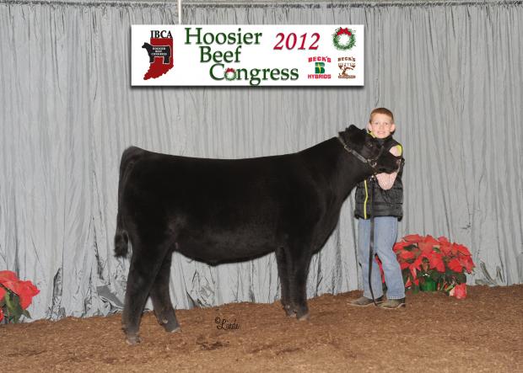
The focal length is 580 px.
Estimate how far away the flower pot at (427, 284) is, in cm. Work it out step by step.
Edge pixels: (419, 285), (436, 285)
True span ≈ 16.1 cm
Apparent span = 436 - 419 = 17 px
Depth = focal length × true span / apparent span = 580 × 16.1 / 17 = 549.3 cm
